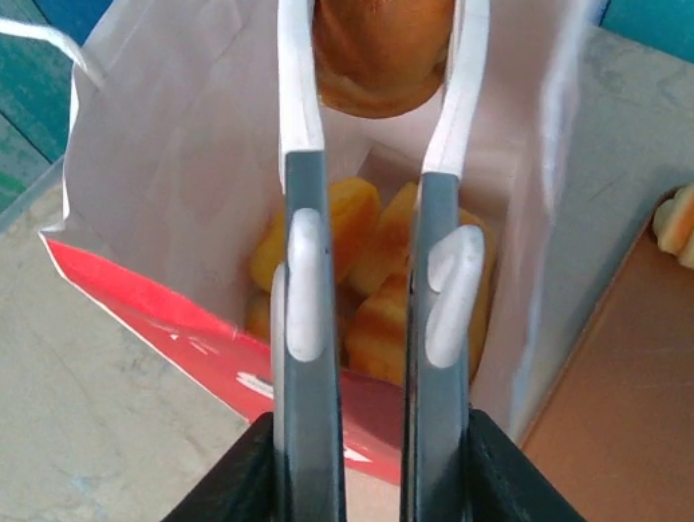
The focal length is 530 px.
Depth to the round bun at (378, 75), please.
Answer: 0.118 m.
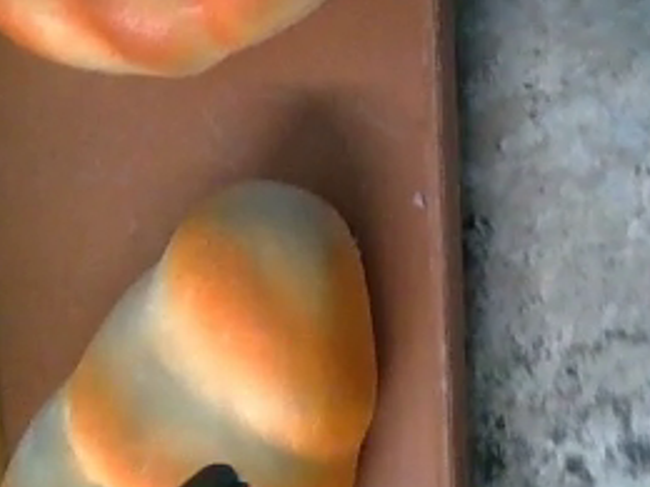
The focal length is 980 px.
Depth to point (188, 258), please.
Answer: 0.157 m.
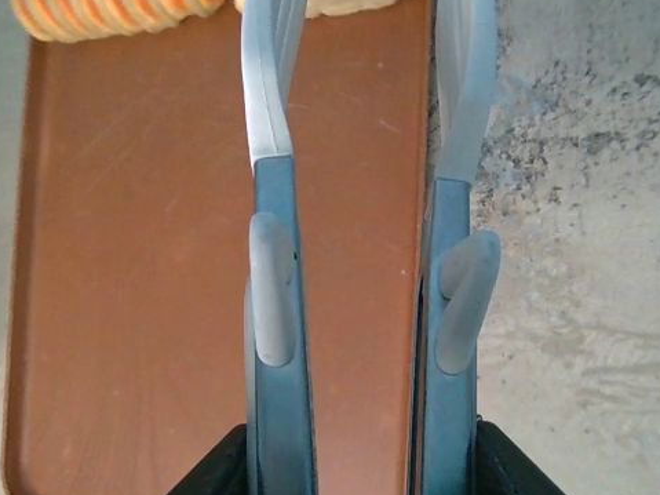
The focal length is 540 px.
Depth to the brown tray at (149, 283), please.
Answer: 0.333 m.
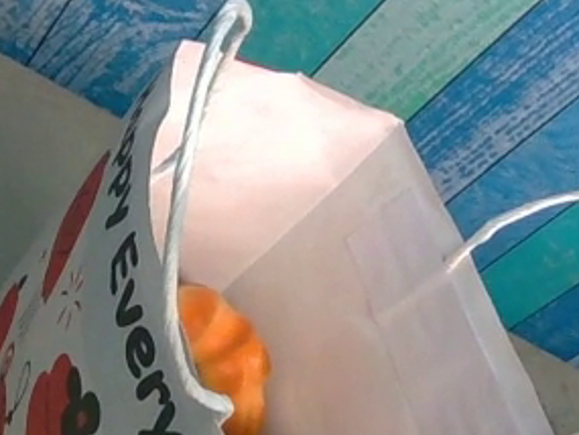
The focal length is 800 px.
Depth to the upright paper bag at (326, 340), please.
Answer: 0.362 m.
